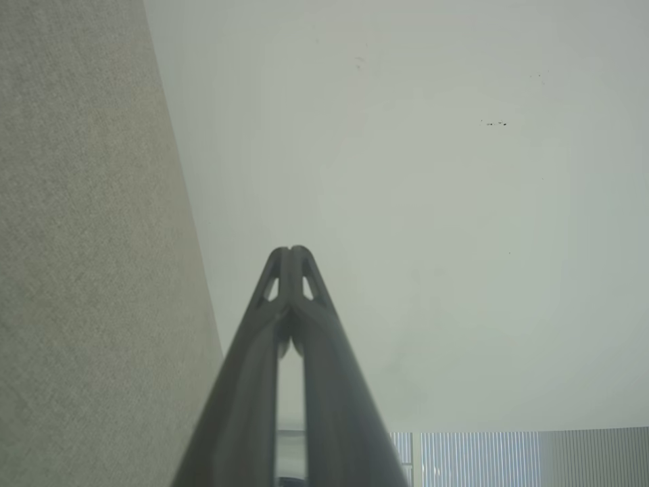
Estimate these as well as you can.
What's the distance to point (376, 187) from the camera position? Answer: roughly 0.660 m
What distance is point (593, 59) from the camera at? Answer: roughly 0.530 m
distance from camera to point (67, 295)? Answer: roughly 0.177 m
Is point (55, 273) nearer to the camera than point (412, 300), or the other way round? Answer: point (55, 273)
